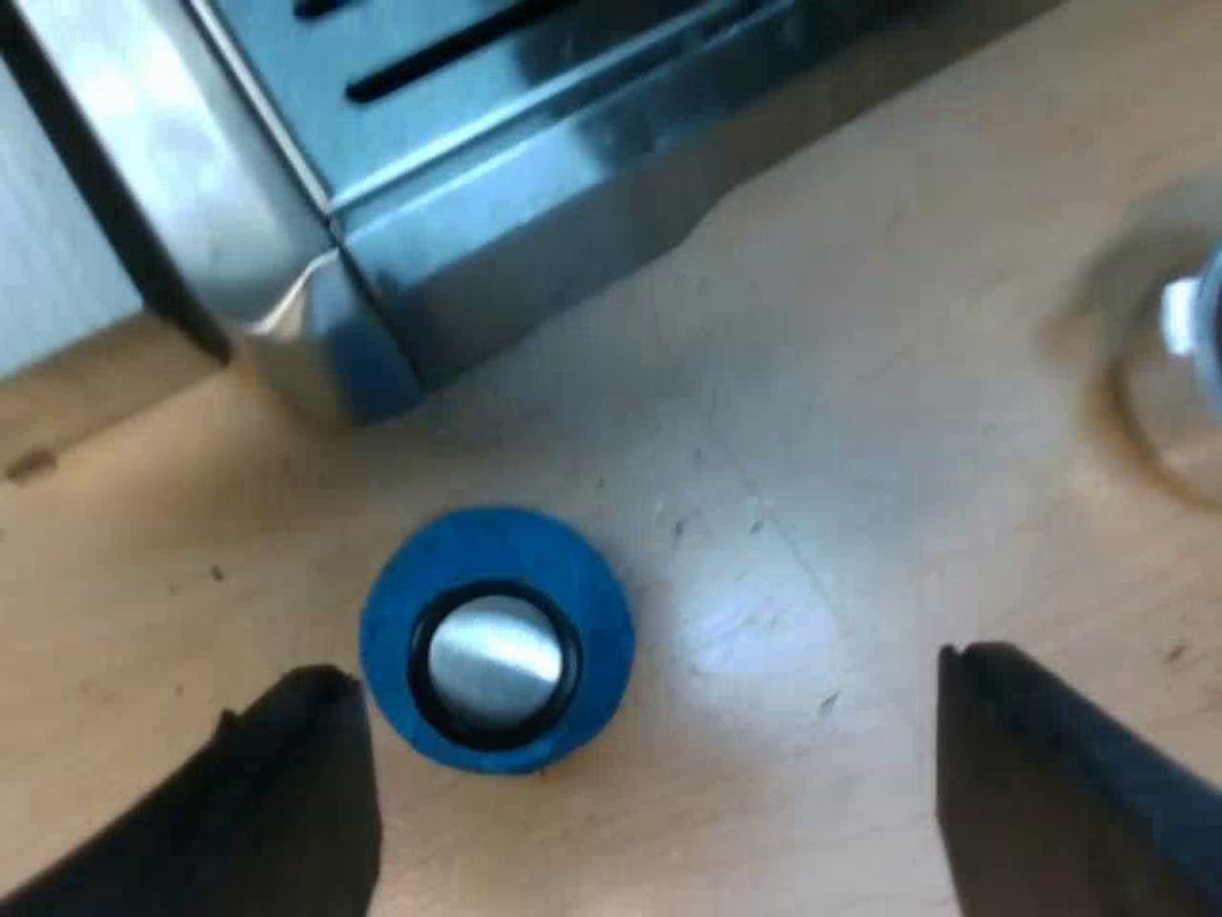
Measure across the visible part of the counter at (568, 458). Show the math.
Real size ≈ 22.0 cm
Edge pixels: (62, 458), (1096, 458)
Size in the image = 1096 − 62 = 1034 px
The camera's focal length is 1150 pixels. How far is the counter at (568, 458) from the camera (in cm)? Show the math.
Distance from the camera = focal length × real size ÷ size in the image = 1150 × 22.0 ÷ 1034 = 24.5 cm
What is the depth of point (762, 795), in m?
0.240
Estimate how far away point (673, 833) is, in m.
0.236
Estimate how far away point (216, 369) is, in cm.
23.7
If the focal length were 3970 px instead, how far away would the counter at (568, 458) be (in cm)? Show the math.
Distance from the camera = focal length × real size ÷ size in the image = 3970 × 22.0 ÷ 1034 = 84.5 cm
